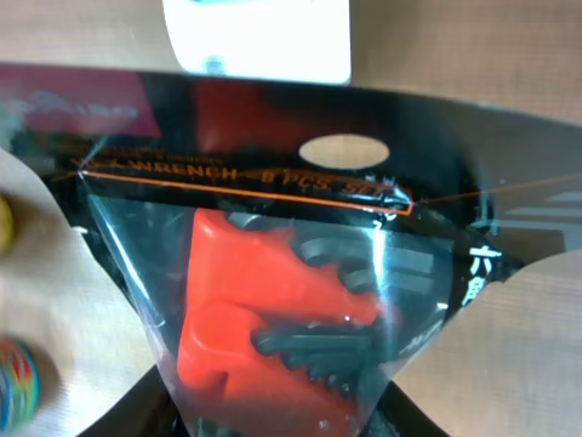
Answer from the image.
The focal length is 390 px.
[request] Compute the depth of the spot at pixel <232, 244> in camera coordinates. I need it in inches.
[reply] 2.5 in or so.
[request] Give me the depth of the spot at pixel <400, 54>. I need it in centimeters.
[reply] Estimated at 22.7 cm.
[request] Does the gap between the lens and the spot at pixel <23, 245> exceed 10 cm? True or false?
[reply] True
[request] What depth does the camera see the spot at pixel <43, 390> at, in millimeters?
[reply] It's about 264 mm away.
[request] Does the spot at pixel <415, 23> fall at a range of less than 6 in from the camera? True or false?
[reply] False
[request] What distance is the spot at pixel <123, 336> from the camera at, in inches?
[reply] Around 10.0 in.
